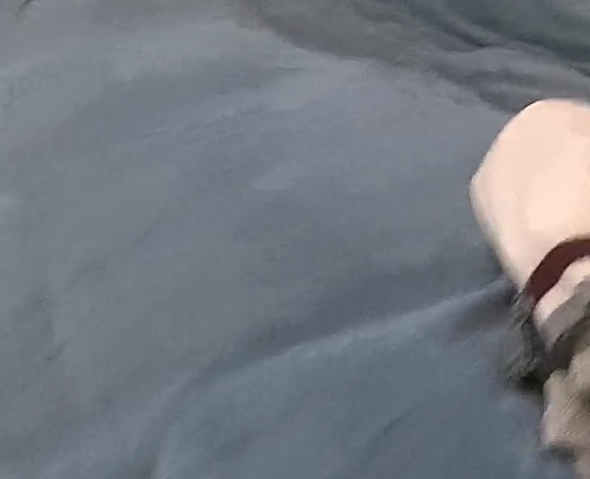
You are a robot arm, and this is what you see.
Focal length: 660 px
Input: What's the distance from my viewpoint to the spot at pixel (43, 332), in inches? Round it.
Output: 17 inches
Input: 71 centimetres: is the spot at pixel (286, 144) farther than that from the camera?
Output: no
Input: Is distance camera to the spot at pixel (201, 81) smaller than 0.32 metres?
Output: no
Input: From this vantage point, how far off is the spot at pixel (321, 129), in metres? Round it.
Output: 0.56 metres
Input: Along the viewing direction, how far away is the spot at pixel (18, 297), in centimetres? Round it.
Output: 46 centimetres
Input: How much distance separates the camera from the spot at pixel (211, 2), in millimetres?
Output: 938 millimetres
